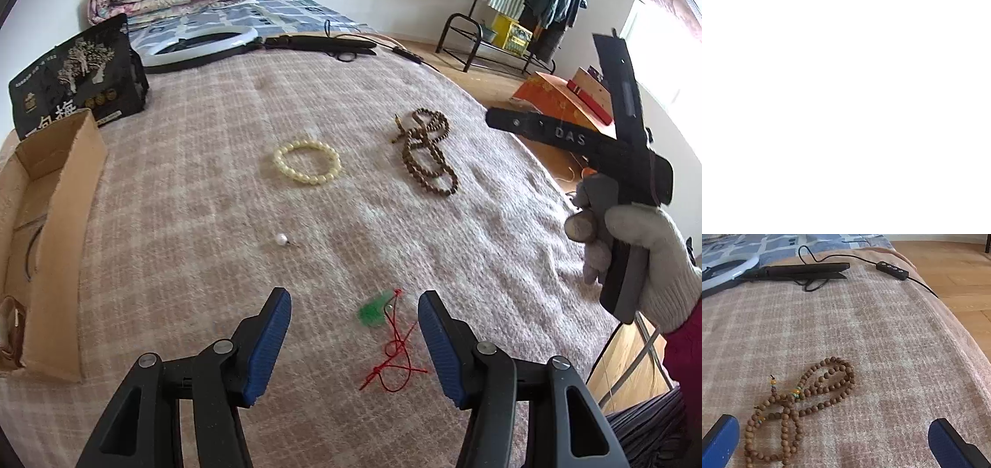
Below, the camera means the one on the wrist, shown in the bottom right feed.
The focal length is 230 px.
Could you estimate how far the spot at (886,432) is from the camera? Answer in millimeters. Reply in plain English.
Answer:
The z-distance from the camera to the spot at (886,432) is 197 millimeters.
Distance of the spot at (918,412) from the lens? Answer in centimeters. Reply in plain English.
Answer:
The spot at (918,412) appears at a camera distance of 20.8 centimeters.
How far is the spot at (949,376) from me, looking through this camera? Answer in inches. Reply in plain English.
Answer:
The spot at (949,376) has a depth from the camera of 9.2 inches.
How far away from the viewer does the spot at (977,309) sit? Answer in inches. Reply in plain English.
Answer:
The spot at (977,309) is at a depth of 34.7 inches.
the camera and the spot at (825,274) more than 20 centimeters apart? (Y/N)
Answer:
Y
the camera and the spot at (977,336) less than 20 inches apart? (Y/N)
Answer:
N
